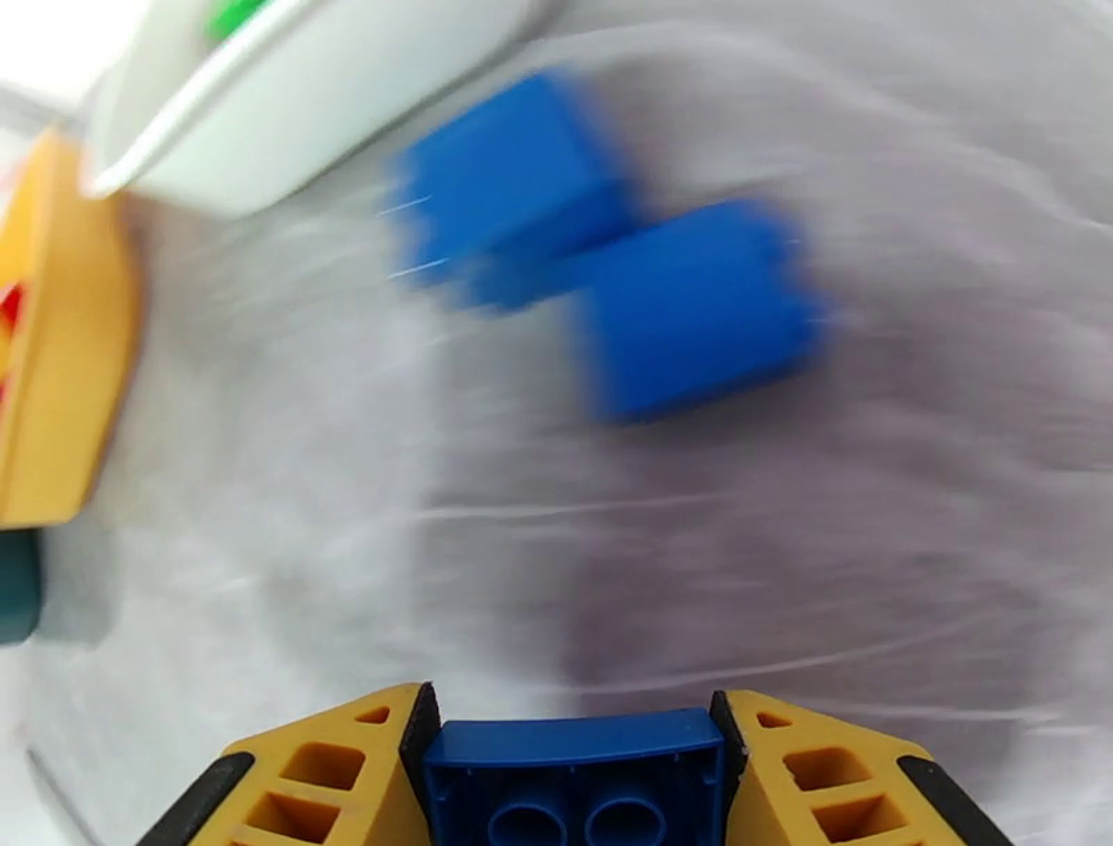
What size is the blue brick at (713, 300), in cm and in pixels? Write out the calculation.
Actual size ≈ 3.9 cm
Opposite edges: (583, 342), (792, 276)
Apparent size = √((792 - 583)² + (342 - 276)²) = 219 px
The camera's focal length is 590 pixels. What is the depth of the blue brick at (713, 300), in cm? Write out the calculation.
Depth = focal length × actual size / apparent size = 590 × 3.9 / 219 = 10.5 cm
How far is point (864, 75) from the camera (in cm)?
10.2
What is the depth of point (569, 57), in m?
0.130
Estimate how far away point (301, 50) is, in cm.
9.9
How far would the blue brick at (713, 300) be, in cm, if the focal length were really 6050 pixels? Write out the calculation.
Depth = focal length × actual size / apparent size = 6050 × 3.9 / 219 = 107.7 cm
